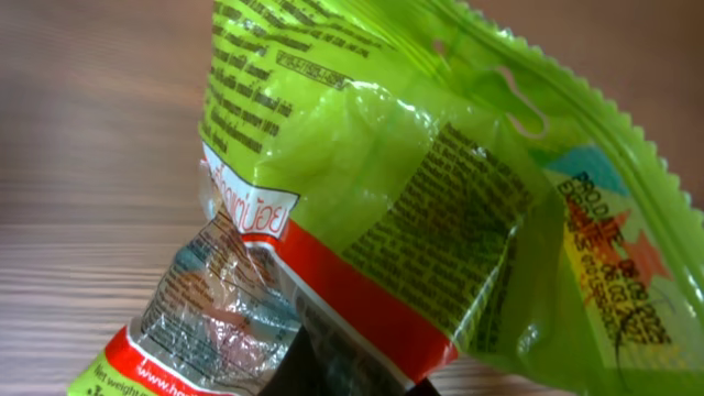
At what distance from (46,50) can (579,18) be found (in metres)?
0.442

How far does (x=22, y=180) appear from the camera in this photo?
22.8 cm

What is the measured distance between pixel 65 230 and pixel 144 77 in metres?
0.117

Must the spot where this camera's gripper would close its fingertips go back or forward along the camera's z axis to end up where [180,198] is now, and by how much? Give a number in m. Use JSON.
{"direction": "forward", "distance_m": 0.163}

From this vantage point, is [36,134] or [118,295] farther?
[118,295]

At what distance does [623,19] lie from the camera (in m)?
0.364

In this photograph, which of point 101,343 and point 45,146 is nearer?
point 45,146

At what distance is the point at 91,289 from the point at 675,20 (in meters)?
0.612

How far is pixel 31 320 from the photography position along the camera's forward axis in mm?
240

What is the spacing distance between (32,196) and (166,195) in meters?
0.080

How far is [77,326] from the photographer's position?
0.818 ft

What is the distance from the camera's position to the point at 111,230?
0.812 feet

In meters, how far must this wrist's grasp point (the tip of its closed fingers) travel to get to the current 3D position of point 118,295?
0.234

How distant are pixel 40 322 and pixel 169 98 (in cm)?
17.8

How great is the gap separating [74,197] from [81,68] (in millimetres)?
85

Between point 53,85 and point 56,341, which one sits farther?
point 56,341

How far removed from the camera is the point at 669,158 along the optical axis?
0.413 metres

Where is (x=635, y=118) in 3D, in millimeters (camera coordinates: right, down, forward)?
(309, -89, 387)

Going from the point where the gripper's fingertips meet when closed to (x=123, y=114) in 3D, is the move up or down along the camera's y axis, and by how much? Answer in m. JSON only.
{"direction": "up", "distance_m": 0.091}

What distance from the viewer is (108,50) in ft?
0.765

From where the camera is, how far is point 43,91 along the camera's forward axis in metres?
0.225

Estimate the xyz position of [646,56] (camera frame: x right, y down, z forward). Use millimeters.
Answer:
(316, -154, 381)

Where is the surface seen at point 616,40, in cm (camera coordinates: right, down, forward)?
(27.2, -16.4, 36.5)

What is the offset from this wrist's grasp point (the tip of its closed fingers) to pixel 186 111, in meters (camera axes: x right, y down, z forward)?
(-0.117, -0.096, 0.157)

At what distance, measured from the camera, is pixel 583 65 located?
14.02 inches
